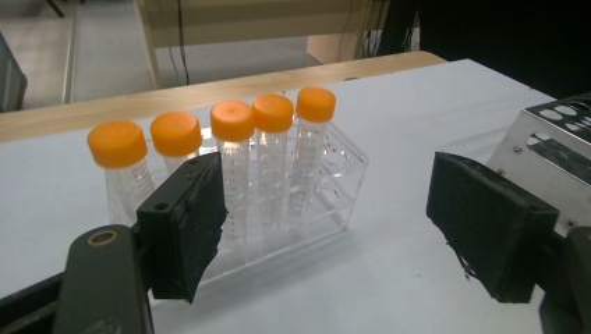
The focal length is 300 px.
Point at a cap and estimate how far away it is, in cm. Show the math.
Position in the image: (174, 128)
Edge pixels: (153, 137), (200, 131)
Span in the image = sqrt((200 - 153)^2 + (137 - 131)^2) = 47 px
True span ≈ 1.9 cm
Distance = focal length * true span / span in the image = 300 * 1.9 / 47 = 12.1 cm
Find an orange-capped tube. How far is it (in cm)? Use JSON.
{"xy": [116, 141], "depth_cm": 12.1}
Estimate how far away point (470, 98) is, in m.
0.45
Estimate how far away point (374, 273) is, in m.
0.22
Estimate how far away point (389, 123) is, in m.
0.38
